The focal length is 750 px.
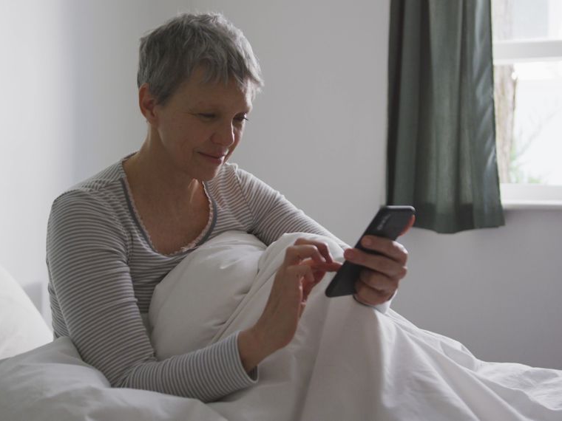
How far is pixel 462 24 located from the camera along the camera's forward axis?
9.59 ft

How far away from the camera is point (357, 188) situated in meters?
3.18

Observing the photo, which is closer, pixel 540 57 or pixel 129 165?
pixel 129 165

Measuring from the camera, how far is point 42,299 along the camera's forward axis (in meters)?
2.54

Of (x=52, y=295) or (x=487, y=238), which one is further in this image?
(x=487, y=238)

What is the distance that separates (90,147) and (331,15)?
1178 mm

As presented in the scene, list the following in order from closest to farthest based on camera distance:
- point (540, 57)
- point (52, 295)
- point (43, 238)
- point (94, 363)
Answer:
point (94, 363) → point (52, 295) → point (43, 238) → point (540, 57)

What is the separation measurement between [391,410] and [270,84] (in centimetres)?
246

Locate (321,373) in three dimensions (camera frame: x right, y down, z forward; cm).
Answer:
(6, 24, 109)

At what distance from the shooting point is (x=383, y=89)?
313 cm

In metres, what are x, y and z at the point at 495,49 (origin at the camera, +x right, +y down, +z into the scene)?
(0.88, -0.66, 3.07)

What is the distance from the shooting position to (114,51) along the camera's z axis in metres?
2.96

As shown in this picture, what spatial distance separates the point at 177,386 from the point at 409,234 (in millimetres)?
2070

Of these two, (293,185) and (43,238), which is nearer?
(43,238)

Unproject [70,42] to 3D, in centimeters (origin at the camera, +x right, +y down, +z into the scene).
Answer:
(-75, -60, 265)

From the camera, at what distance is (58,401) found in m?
1.00

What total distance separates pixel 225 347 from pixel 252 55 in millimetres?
541

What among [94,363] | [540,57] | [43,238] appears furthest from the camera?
[540,57]

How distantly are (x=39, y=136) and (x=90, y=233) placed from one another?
1365 mm

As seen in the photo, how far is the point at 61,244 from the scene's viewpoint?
1245 millimetres

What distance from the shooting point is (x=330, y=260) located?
120 centimetres

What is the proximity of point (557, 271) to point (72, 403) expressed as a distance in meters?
2.32

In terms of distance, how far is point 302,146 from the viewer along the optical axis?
3276mm
